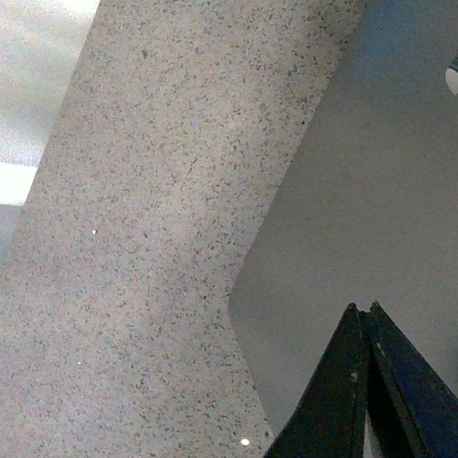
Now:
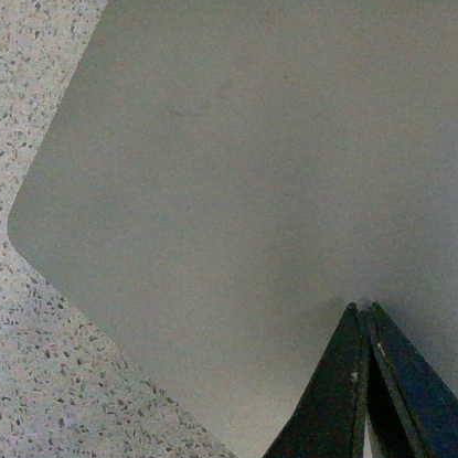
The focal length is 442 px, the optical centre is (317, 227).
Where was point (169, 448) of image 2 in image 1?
hidden
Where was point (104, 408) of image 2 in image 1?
hidden
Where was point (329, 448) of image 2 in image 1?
on the gripper
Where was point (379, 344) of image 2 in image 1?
on the gripper
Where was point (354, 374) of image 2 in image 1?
on the gripper
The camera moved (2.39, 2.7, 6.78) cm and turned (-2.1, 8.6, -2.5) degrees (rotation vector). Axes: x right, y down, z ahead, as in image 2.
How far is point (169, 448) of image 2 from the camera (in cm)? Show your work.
Same point in image 1: hidden, so can't triangulate
Estimated depth ≈ 14.3 cm
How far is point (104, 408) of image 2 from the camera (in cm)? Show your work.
Same point in image 1: hidden, so can't triangulate
Estimated depth ≈ 15.6 cm
